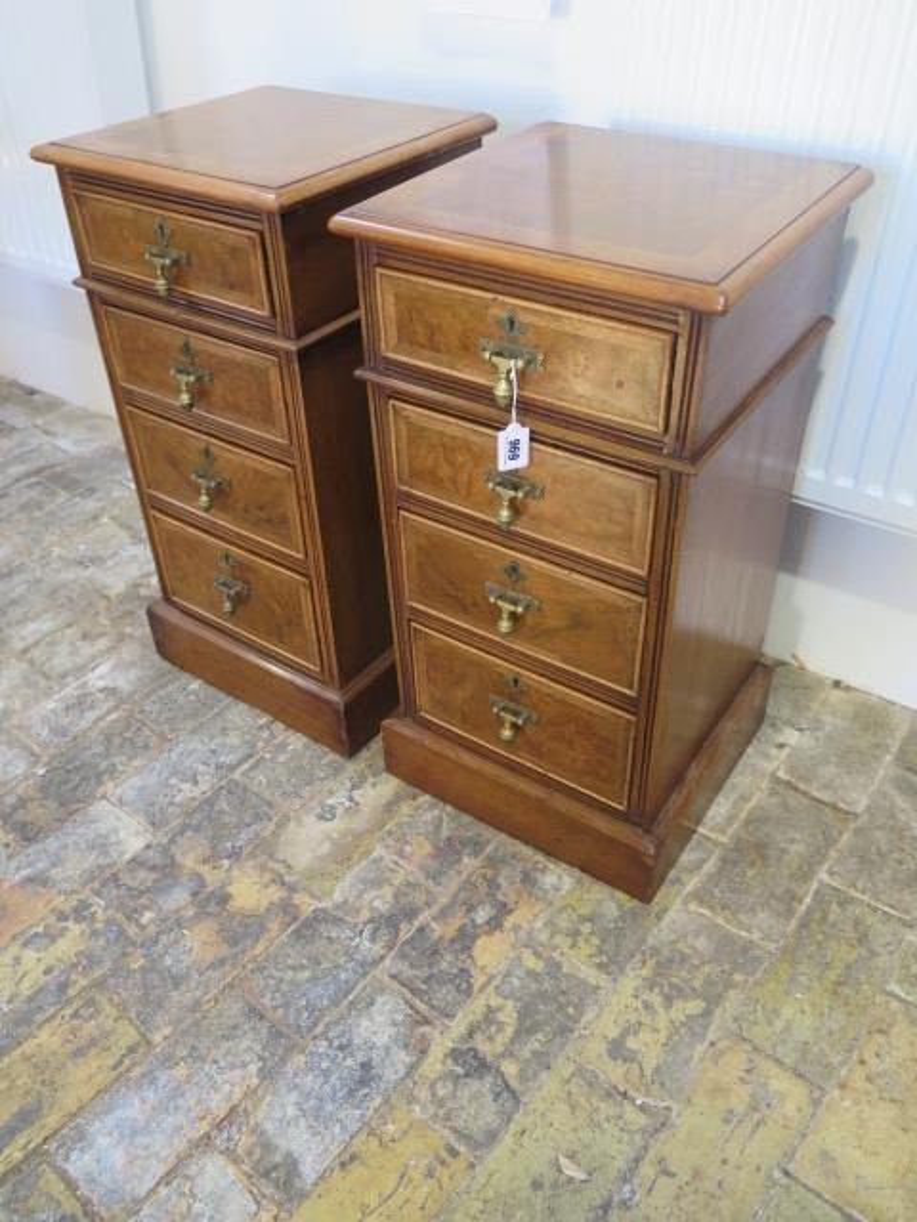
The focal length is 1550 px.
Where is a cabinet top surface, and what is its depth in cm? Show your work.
Location: (614, 210)
Edge pixels: (339, 214), (839, 210)
Span in the image = √((839 − 339)² + (214 − 210)²) = 500 px
Actual span ≈ 47.8 cm
Depth = focal length × actual span / span in the image = 1550 × 47.8 / 500 = 148.2 cm
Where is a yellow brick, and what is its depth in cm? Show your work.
Location: (388, 1175)
Edge pixels: (293, 1217), (453, 1148)
Span in the image = √((453 − 293)² + (1217 − 1148)²) = 174 px
Actual span ≈ 17.1 cm
Depth = focal length × actual span / span in the image = 1550 × 17.1 / 174 = 152.3 cm
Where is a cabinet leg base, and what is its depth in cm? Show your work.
Location: (570, 814)
Edge pixels: (390, 772), (715, 795)
Span in the image = √((715 − 390)² + (795 − 772)²) = 326 px
Actual span ≈ 37.9 cm
Depth = focal length × actual span / span in the image = 1550 × 37.9 / 326 = 180.2 cm
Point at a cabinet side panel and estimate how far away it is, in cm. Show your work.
Location: (725, 577)
Edge pixels: (648, 821), (809, 352)
Span in the image = √((809 − 648)² + (821 − 352)²) = 496 px
Actual span ≈ 53.5 cm
Depth = focal length × actual span / span in the image = 1550 × 53.5 / 496 = 167.2 cm
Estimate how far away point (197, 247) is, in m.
1.65
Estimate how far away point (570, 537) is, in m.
1.55
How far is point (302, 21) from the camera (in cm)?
200.2
